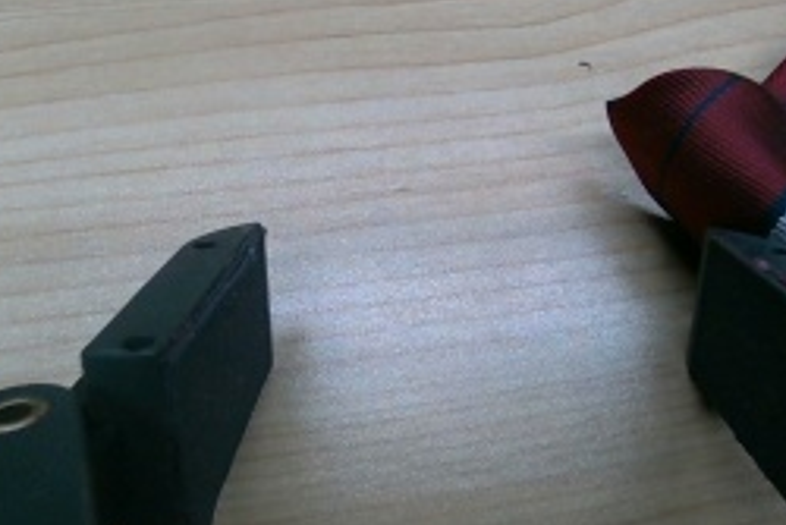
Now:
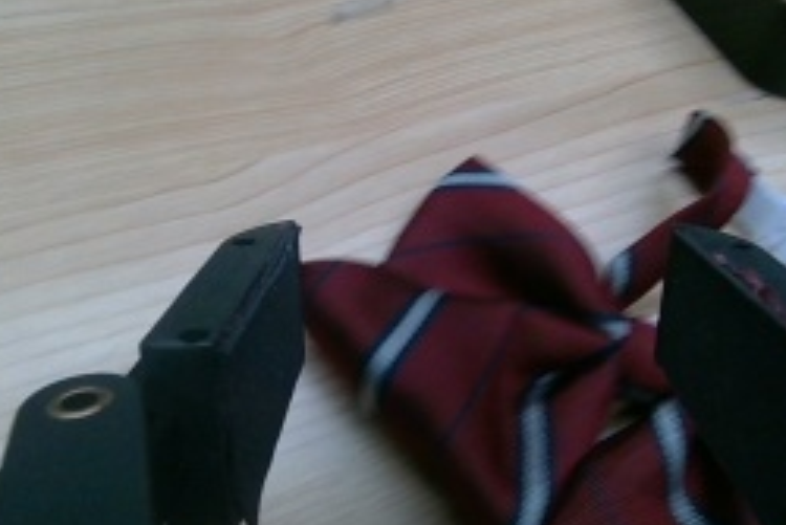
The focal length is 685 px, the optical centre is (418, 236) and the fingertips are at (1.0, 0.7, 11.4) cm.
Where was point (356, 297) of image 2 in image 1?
[756, 131]
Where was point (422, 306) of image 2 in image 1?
out of view
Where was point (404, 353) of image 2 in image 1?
out of view
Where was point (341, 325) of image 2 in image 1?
[735, 165]
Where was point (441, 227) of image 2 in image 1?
out of view
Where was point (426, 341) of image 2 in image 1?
out of view
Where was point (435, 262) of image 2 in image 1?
out of view
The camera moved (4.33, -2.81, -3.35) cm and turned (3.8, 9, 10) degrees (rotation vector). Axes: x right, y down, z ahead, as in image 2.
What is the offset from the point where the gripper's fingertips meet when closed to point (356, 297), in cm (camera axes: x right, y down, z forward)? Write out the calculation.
In image 1: (756, 131)
Lens distortion: small
Without the rotation = (756, 131) rotated by (-3.8, -9, -10) degrees = (611, 138)
Parallax in x = 611 - 356 = 255 px
Pixels from centre = 611 - 418 = 193 px
Depth = (focal length × move right - pixels from centre × move ahead) / parallax = (685 × 4.33 - 193 × (-3.35)) / 255 = (2966.05 - (-646.55)) / 255 = 3612.6 / 255 = 14.2 cm
Right of the camera = (x - centre x) × depth / focal length = (356 - 418) × 14.2 / 685 = -1.3 cm
Down from the camera = (y - centre y) × depth / focal length = (297 - 236) × 14.2 / 685 = 1.3 cm
From the fingertips = (right, down, depth) - fingertips = (-1.3, 1.3, 14.2) - (1.0, 0.7, 11.4) = (-2.3, 0.6, 2.8) cm
Between the fingers? no
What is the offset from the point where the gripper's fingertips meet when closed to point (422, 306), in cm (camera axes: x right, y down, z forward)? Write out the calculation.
In image 1: out of view, so can't triangulate
Depth by eye ≈ 14.2 cm
Right of the camera = (x - centre x) × depth / focal length = (422 - 418) × 14.2 / 685 = 0.1 cm
Down from the camera = (y - centre y) × depth / focal length = (306 - 236) × 14.2 / 685 = 1.5 cm
From the fingertips = (right, down, depth) - fingertips = (0.1, 1.5, 14.2) - (1.0, 0.7, 11.4) = (-0.9, 0.8, 2.8) cm
Between the fingers? no
